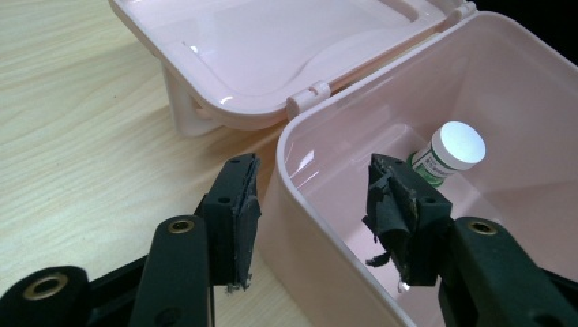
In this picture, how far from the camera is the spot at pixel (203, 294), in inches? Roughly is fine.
2 inches or so.
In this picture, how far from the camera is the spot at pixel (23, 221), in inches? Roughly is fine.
8 inches or so.
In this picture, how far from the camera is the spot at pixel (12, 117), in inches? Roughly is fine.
9 inches or so.
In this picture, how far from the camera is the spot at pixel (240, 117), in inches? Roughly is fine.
5 inches or so.
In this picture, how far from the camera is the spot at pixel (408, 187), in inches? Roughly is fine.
3 inches or so.
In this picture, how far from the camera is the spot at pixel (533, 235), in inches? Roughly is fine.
10 inches or so.
